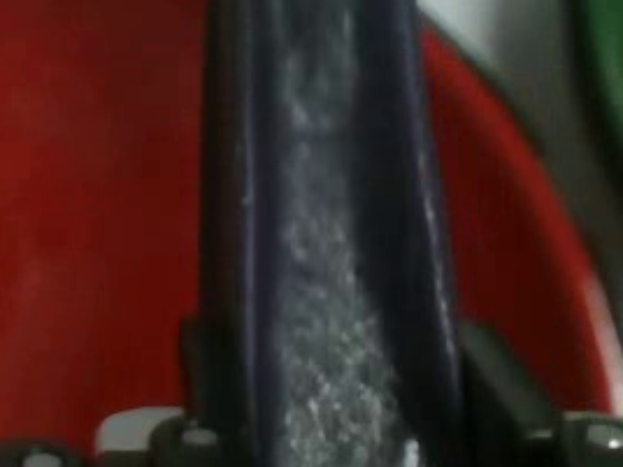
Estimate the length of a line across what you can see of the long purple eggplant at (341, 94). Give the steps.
Real size ~ 3.0 cm
Opposite edges: (206, 104), (422, 89)
Apparent size = sqrt((422 - 206)**2 + (104 - 89)**2) = 217 px
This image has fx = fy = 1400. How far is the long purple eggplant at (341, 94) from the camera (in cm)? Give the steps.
Distance = focal length * real size / apparent size = 1400 * 3.0 / 217 = 19.4 cm
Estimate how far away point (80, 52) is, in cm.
31.5
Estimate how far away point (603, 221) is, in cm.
28.7
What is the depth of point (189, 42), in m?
0.31
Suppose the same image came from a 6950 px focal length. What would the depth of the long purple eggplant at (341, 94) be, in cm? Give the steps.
Distance = focal length * real size / apparent size = 6950 * 3.0 / 217 = 96.1 cm
